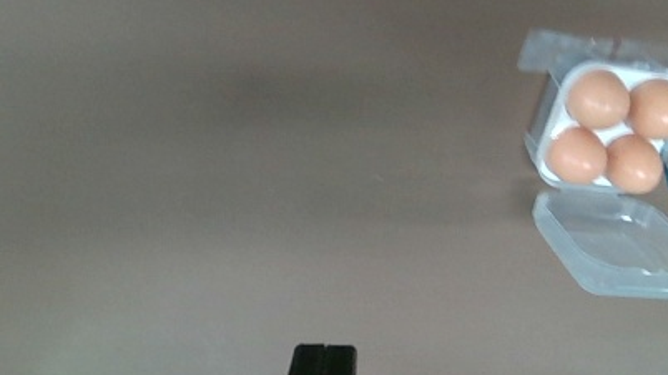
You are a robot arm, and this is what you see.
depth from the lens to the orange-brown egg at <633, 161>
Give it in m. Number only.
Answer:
0.465
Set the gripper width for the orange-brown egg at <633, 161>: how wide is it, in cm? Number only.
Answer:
3.9
